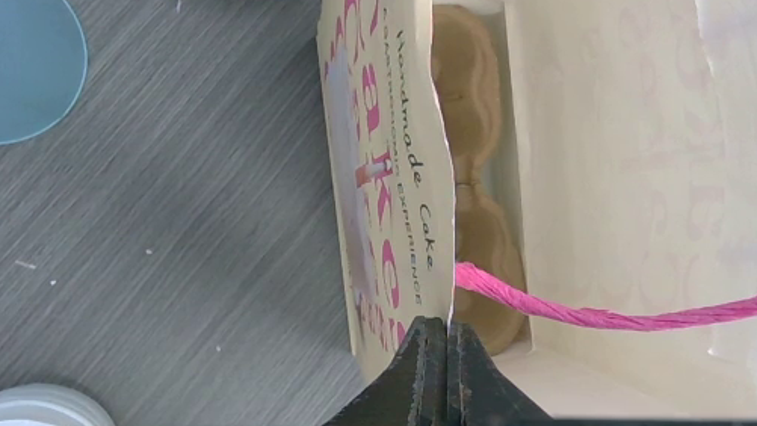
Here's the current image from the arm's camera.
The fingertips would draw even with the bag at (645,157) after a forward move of 12.6 centimetres.
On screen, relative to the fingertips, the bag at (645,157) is higher.
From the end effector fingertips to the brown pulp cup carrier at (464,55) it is 25.1 centimetres.
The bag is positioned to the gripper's right.
